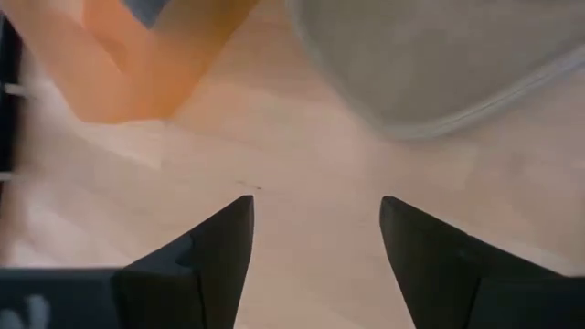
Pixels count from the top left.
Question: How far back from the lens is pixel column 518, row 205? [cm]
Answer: 16.9 cm from the camera.

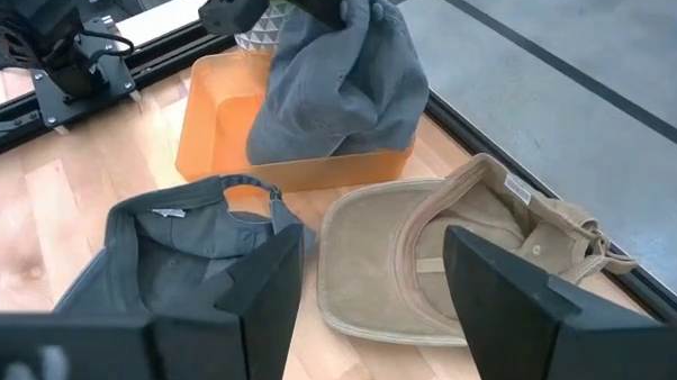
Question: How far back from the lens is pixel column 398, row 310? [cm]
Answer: 34.3 cm from the camera.

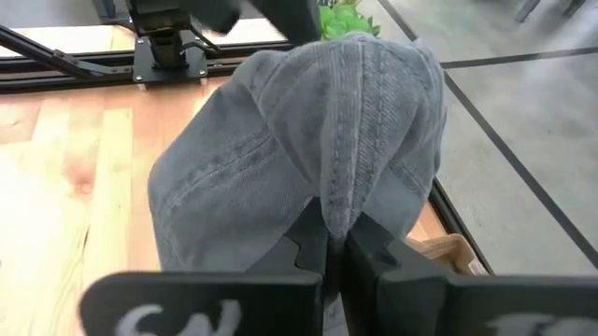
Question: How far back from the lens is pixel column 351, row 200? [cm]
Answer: 8.8 cm from the camera.

